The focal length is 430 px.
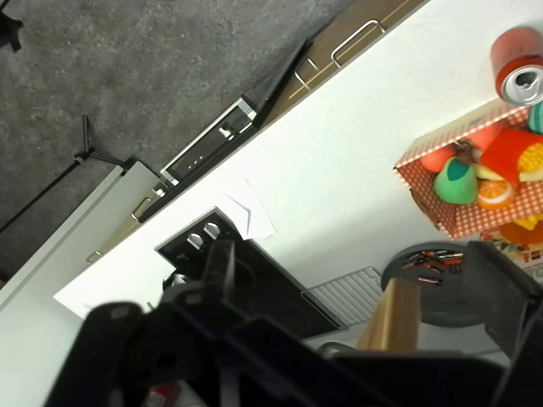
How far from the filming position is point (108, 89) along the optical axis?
81.29 inches

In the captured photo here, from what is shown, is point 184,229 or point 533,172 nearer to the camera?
point 533,172

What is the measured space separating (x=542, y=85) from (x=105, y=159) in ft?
7.306

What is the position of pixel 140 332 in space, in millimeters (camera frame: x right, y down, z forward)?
(-33, 32, 106)

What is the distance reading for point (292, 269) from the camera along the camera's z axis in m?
1.023

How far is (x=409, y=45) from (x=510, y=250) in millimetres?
378

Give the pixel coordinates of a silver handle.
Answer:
(336, 349)

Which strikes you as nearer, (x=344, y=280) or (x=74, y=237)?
(x=344, y=280)

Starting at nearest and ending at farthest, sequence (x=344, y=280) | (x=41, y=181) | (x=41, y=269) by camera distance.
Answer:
(x=344, y=280) → (x=41, y=269) → (x=41, y=181)

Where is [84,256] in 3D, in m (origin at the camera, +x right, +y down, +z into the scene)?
(-0.827, 0.234, 1.869)

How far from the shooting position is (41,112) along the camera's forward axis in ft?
7.553

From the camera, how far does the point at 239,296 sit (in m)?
1.141

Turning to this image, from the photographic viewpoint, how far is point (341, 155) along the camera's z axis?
0.786 metres

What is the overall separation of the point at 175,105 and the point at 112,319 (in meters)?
2.008

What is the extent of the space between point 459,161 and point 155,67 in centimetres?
158.5

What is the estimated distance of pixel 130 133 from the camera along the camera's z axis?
2.204m

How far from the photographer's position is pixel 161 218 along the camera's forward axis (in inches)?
42.23

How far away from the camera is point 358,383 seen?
77mm
